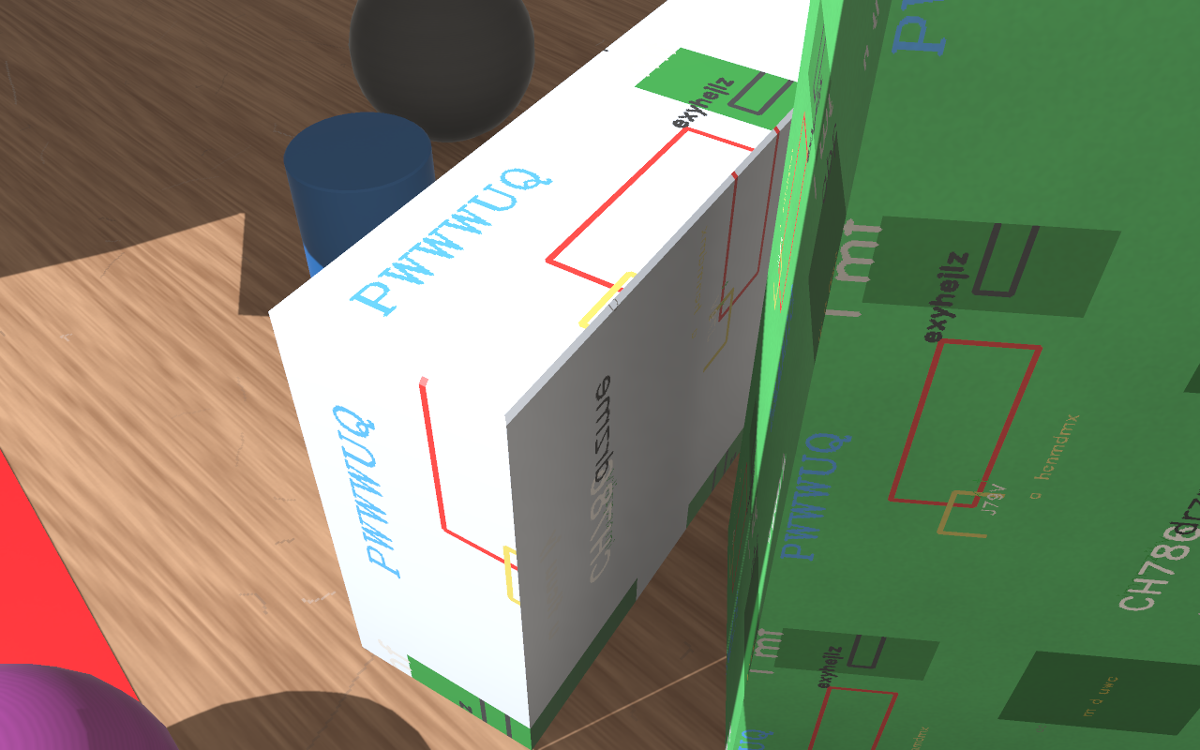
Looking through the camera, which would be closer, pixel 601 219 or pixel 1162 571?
pixel 1162 571

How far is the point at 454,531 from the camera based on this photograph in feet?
0.516

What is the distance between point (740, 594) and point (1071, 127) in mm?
114

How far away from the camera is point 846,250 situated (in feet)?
0.341

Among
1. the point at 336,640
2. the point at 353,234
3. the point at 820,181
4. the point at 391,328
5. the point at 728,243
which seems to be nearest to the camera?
the point at 820,181

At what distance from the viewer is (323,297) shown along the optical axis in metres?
0.148

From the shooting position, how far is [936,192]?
3.87 inches

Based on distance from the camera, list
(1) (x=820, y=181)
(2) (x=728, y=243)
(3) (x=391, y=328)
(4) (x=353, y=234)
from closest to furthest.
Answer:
(1) (x=820, y=181) < (3) (x=391, y=328) < (2) (x=728, y=243) < (4) (x=353, y=234)

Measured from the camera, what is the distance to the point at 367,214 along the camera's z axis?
9.21 inches

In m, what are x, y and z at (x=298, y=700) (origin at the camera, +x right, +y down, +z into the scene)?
(-0.058, 0.062, 0.202)

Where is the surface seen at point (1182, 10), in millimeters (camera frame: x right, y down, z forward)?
(47, -29, 84)

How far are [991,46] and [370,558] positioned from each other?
131 mm

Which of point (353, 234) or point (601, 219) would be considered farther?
point (353, 234)

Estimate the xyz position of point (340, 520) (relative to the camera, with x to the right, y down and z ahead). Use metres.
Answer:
(-0.043, 0.024, 0.177)

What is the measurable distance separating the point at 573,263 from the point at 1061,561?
77mm

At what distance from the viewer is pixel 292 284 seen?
28.9 centimetres

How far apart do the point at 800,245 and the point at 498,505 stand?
2.11 inches

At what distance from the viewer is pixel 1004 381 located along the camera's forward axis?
0.114 meters

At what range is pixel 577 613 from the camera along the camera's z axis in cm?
18.7

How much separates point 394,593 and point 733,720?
6.3 centimetres

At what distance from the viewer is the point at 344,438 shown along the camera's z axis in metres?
0.158

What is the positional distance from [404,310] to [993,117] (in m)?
0.083
